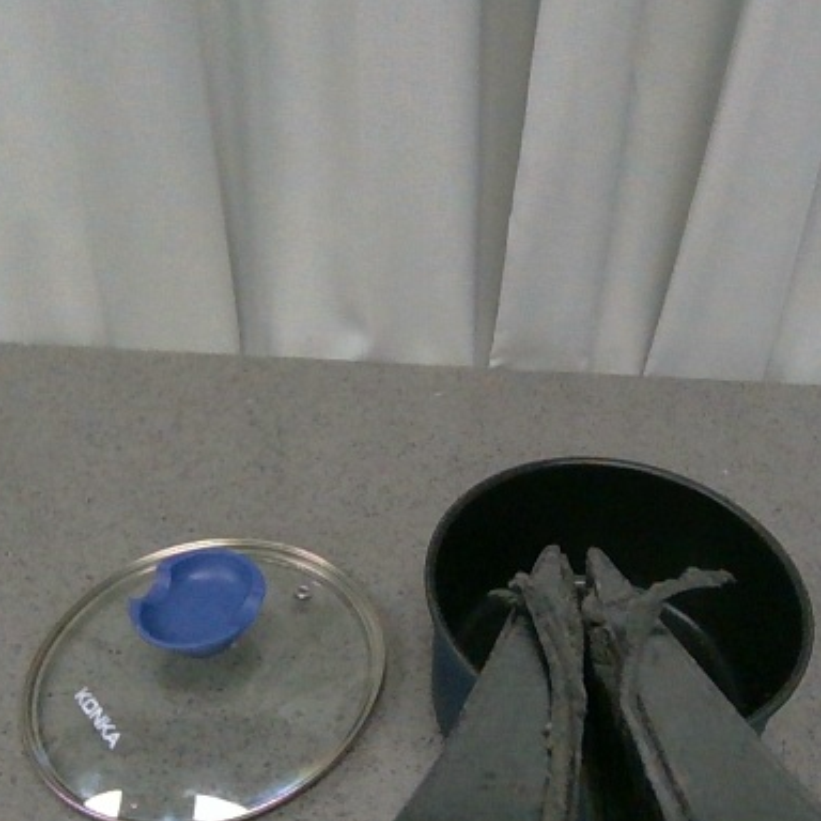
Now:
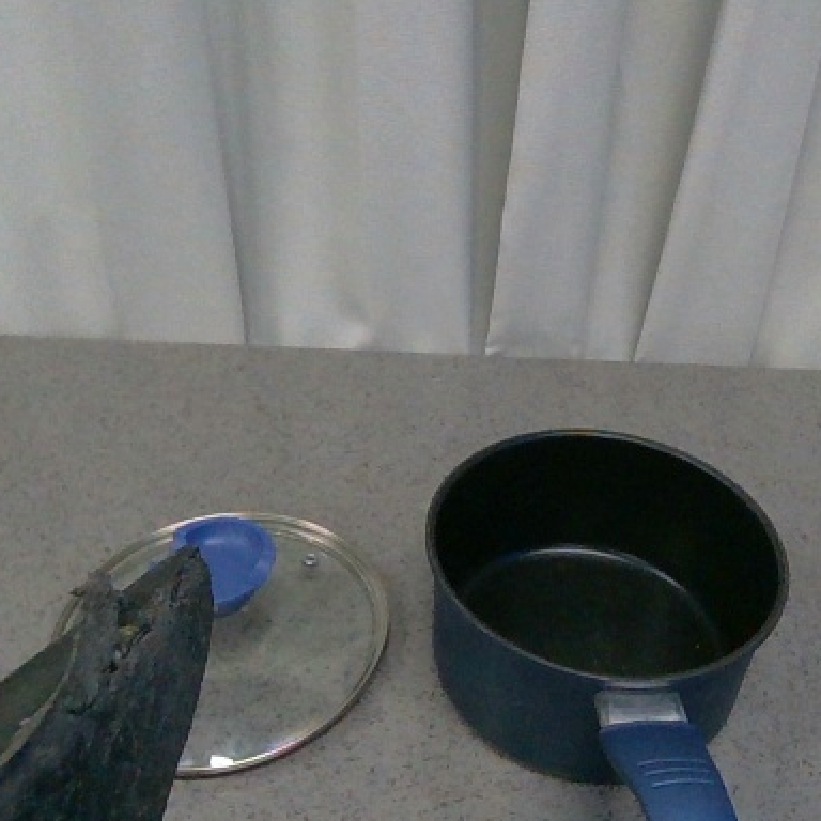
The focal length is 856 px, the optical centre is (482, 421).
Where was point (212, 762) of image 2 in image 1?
[195, 816]
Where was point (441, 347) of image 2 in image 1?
[443, 358]
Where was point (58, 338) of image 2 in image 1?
[46, 346]
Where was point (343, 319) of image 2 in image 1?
[341, 328]
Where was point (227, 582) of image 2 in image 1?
[213, 621]
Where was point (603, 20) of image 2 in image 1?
[618, 20]
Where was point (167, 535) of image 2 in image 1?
[152, 564]
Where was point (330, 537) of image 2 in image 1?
[324, 566]
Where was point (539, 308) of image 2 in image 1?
[546, 320]
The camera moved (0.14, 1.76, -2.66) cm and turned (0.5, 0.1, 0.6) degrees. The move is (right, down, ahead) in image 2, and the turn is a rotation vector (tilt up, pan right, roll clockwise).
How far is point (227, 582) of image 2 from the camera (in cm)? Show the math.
Match in image 1: (213, 621)
Lens distortion: small
Without the rotation = (213, 621) rotated by (-0.5, -0.1, -0.6) degrees = (213, 632)
Shift in y = 632 − 582 = 50 px
Pixels from centre = 632 − 421 = 211 px
Depth = (focal length × move down − pixels from centre × move ahead) ÷ shift = (856 × 1.76 − 211 × (-2.66)) ÷ 50 = (1506.56 − (-561.26)) ÷ 50 = 2067.82 ÷ 50 = 41.4 cm
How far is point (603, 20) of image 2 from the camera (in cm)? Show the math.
Match in image 1: (618, 20)
Lens distortion: small
Without the rotation = (618, 20) rotated by (-0.5, -0.1, -0.6) degrees = (612, 28)
Shift in x = 612 − 603 = 9 px, too small to triangulate
Estimated depth ≈ 55.5 cm
